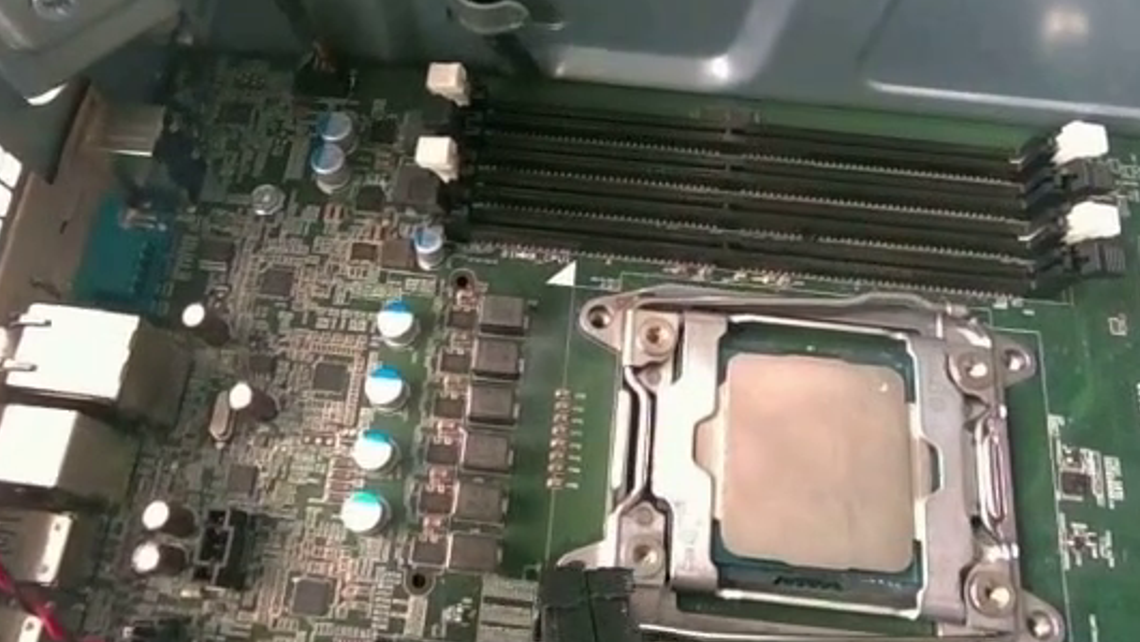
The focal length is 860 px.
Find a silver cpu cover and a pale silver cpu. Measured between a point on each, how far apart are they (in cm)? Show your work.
Silver cpu cover: pixel (967, 467), depth ≈ 17.6 cm
Pale silver cpu: pixel (819, 454), depth ≈ 17.6 cm
Difference in the image plane ≈ 3.1 cm
Depth difference = 17.6 - 17.6 = 0.0 cm
Distance = √(difference in the image plane² + depth difference²) = √(3.1² + 0.0²) = 3.1 cm
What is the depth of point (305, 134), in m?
0.212
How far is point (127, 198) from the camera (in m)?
0.196
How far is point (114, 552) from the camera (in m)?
0.175
